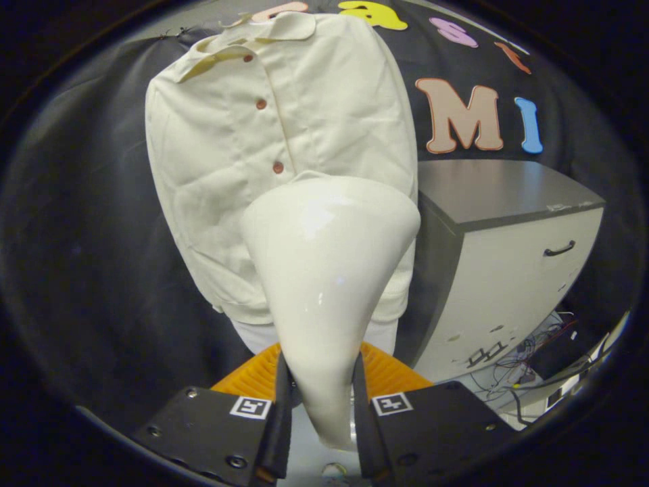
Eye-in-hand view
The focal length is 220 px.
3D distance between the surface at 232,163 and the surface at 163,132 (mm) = 124
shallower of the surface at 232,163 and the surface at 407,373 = surface at 407,373
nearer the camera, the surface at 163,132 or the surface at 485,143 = surface at 163,132
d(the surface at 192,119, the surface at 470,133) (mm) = 731
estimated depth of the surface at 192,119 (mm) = 170
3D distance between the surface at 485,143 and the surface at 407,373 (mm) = 797
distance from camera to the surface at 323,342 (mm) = 97
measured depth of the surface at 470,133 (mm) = 486
